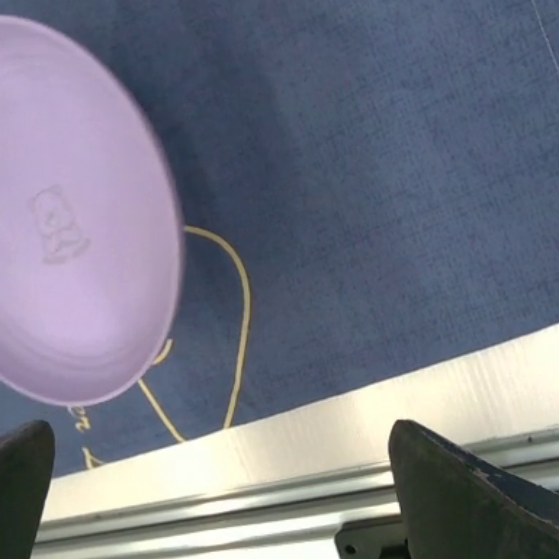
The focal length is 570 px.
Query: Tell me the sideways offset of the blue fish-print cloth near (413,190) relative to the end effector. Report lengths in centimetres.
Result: Relative to the jaws, the side-to-side position of the blue fish-print cloth near (413,190) is 10.6 centimetres to the right.
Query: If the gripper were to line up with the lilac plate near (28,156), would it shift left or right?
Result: In this image, the lilac plate near (28,156) sits on the gripper's left.
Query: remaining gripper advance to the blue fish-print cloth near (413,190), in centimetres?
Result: To be level with the blue fish-print cloth near (413,190), the gripper must still advance 19.6 centimetres.
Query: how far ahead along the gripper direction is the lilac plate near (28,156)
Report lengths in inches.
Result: Moving straight along its axis, the tool tip reaches the level of the lilac plate near (28,156) after 7.8 inches.
